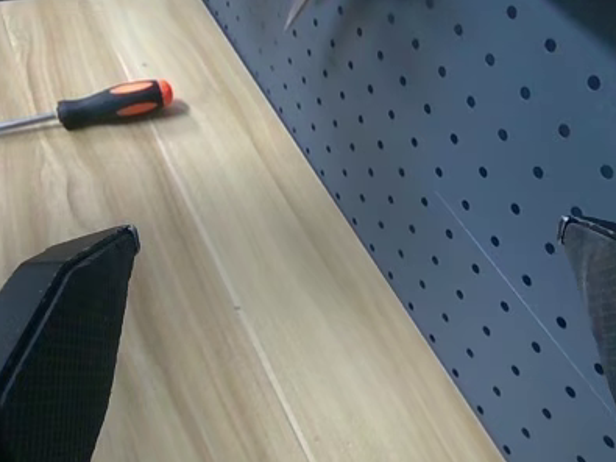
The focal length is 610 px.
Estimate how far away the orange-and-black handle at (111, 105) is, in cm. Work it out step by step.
Physical size ≈ 8.3 cm
Edge pixels: (59, 120), (170, 89)
Apparent size = √((170 - 59)² + (120 - 89)²) = 115 px
Distance from the camera = focal length · physical size / apparent size = 610 · 8.3 / 115 = 44.0 cm
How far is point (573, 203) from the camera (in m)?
0.252
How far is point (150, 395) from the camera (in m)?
0.317
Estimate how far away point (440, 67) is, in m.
0.306
